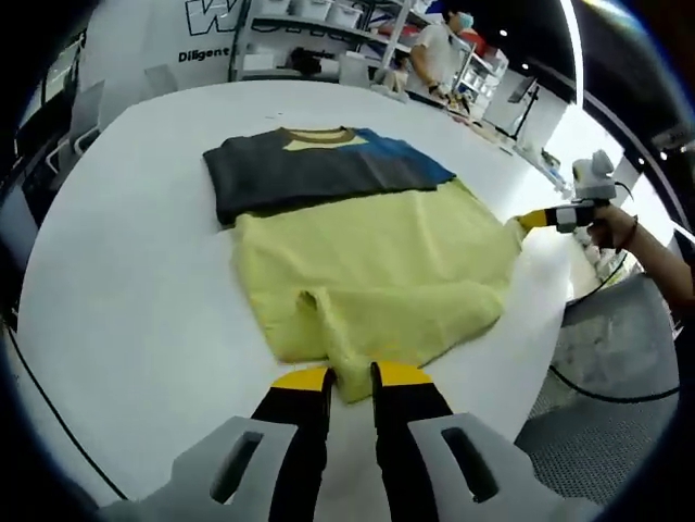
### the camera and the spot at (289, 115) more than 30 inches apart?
no

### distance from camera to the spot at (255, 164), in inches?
roughly 8.9 inches

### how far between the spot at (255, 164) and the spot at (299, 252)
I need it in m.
roughly 0.134 meters

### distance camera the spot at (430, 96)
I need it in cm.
roughly 121.5 centimeters

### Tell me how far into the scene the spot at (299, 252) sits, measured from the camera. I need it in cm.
roughly 17.0 centimeters

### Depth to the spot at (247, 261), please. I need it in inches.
roughly 6.0 inches

